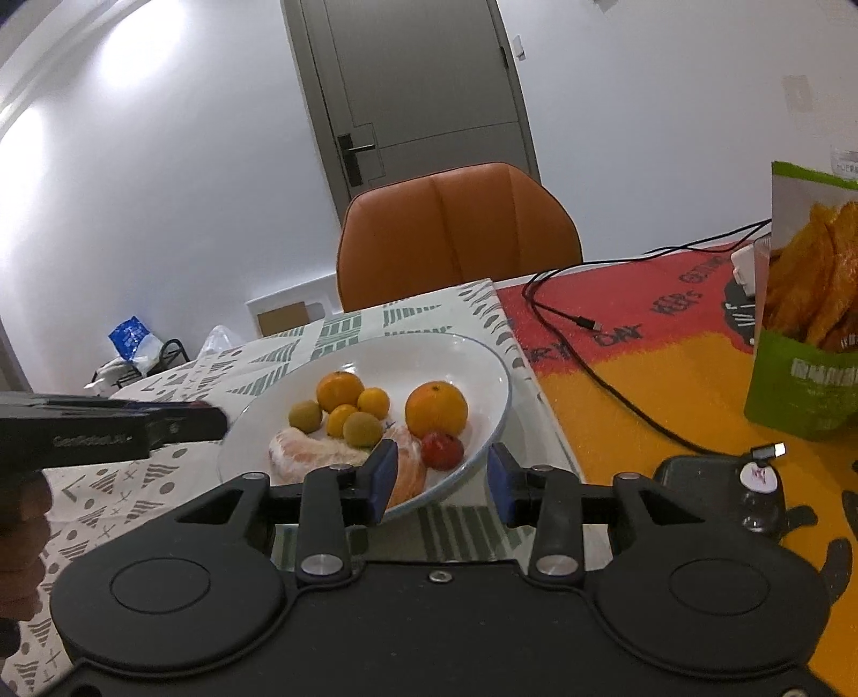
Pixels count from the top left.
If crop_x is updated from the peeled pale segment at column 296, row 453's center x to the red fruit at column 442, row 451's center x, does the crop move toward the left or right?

right

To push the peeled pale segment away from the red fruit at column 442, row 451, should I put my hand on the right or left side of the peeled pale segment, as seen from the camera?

right

